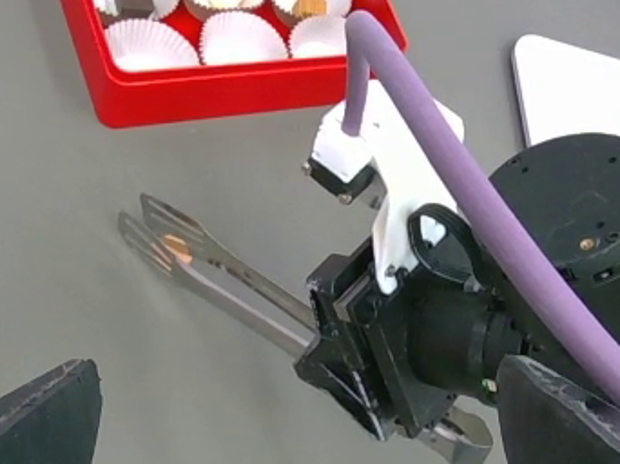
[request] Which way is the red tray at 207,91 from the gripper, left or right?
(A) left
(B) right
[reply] (A)
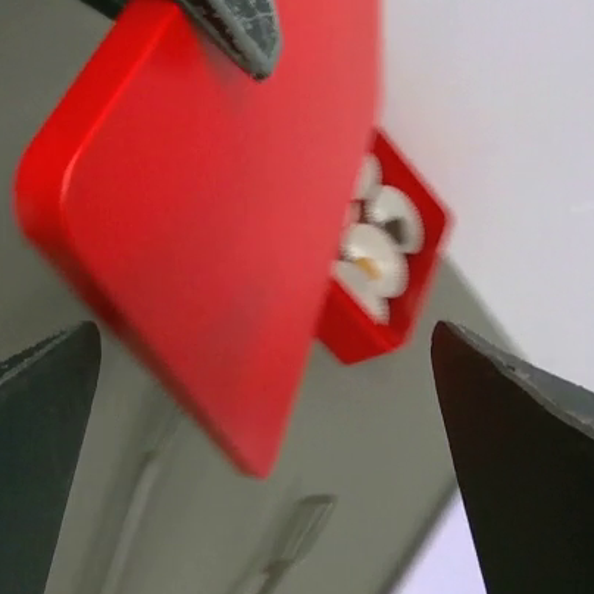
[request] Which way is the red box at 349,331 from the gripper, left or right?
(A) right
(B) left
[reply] (A)
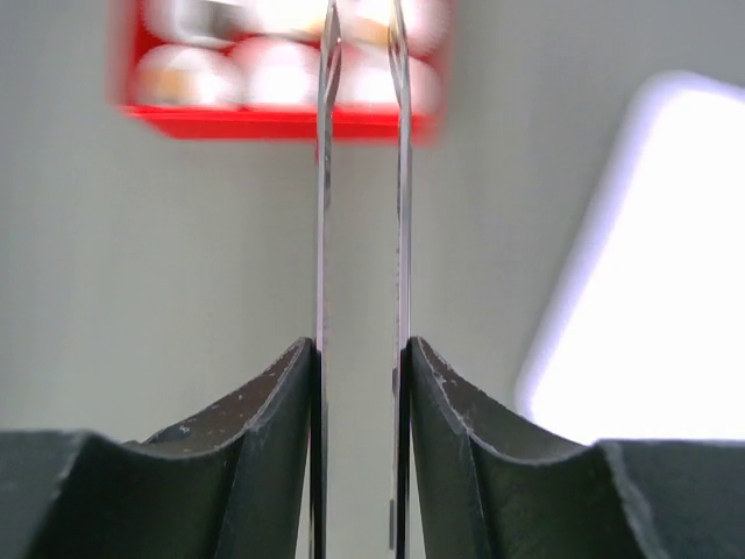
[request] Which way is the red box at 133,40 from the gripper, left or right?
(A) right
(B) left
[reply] (B)
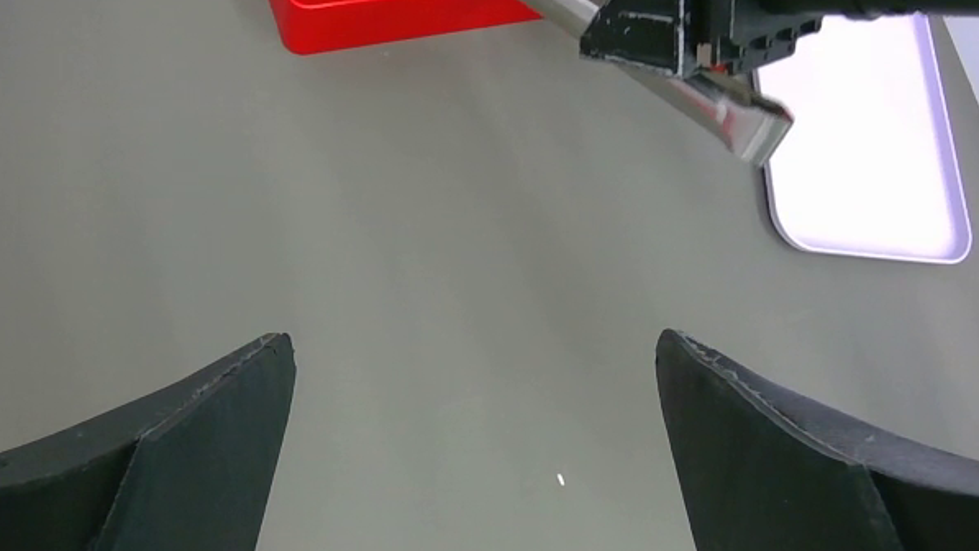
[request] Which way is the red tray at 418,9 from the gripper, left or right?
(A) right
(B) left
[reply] (B)
